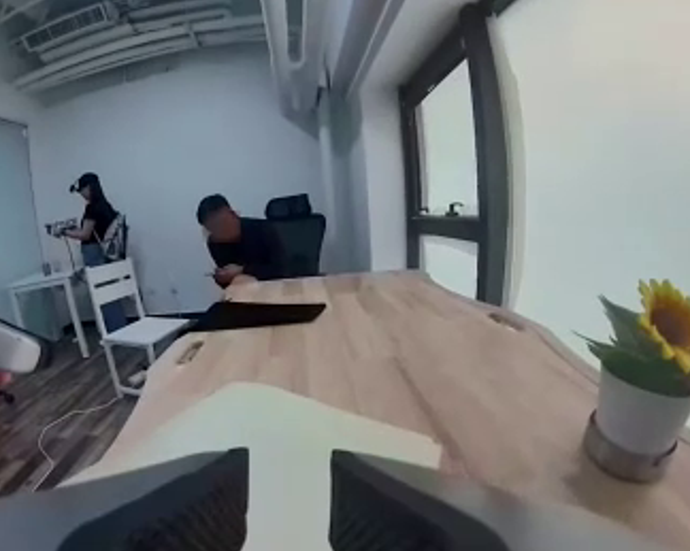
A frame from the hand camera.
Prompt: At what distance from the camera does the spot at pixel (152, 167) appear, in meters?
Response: About 2.783 meters

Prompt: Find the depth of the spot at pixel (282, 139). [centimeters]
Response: About 294.8 centimeters

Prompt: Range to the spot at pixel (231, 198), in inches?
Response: About 117.0 inches

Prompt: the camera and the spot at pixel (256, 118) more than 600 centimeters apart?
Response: No

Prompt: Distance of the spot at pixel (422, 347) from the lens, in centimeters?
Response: About 58.8 centimeters

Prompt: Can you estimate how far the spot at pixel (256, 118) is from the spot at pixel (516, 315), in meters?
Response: About 2.957 meters

